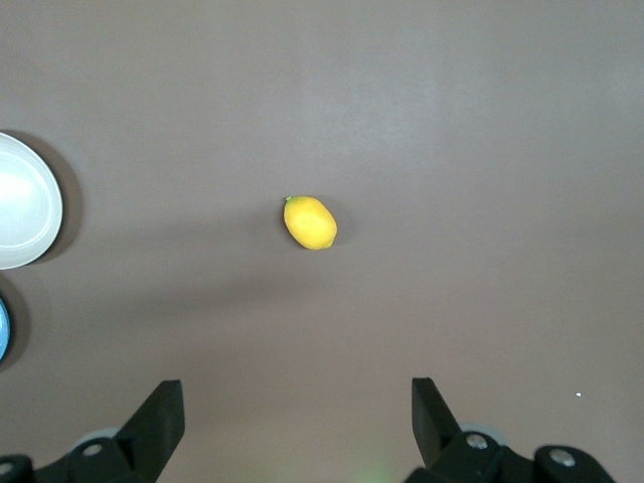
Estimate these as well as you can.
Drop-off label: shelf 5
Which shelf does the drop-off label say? Shelf 5
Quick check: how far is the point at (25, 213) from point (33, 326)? Looks like 185 millimeters.
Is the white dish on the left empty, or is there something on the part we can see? It looks empty
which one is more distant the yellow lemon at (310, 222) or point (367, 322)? Point (367, 322) is the farther one.
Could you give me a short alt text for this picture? A yellow lemon sits on a plain grey surface between the edges of round dishes and a black gripper.
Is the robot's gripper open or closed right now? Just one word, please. Open
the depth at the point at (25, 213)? Looks like 578 millimeters.
